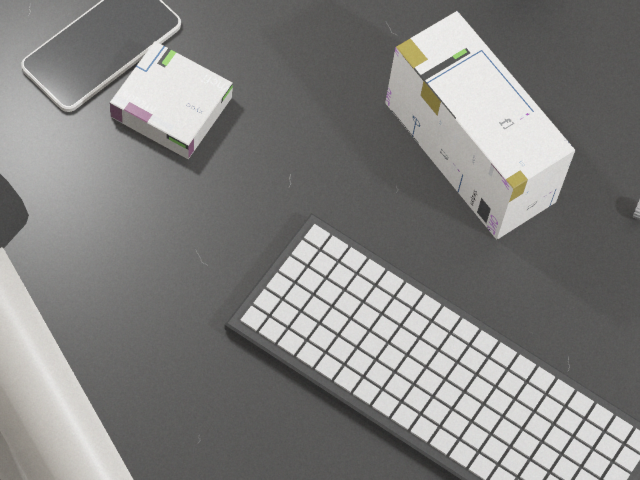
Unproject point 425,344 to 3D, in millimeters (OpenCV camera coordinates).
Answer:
(89, 88, 1690)

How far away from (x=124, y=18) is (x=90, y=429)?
0.712 meters

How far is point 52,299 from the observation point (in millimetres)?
1705

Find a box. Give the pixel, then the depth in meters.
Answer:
(478, 124), 1.694 meters

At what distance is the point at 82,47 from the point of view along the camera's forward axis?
1.807 meters

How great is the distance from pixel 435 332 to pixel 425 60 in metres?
0.232

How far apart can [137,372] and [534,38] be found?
0.489m

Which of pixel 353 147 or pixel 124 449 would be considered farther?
pixel 353 147

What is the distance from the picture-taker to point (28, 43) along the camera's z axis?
5.953 feet

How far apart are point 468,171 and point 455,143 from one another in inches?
1.08

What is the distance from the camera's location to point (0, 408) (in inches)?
46.03

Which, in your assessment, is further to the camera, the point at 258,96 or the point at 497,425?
the point at 258,96

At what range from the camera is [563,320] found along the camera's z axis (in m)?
1.727

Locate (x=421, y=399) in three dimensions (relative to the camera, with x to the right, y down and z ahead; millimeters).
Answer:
(84, 132, 1668)

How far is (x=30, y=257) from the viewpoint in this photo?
172.1 cm

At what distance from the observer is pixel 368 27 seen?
184.5cm

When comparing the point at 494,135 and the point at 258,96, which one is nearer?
the point at 494,135

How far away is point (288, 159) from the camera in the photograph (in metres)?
1.779
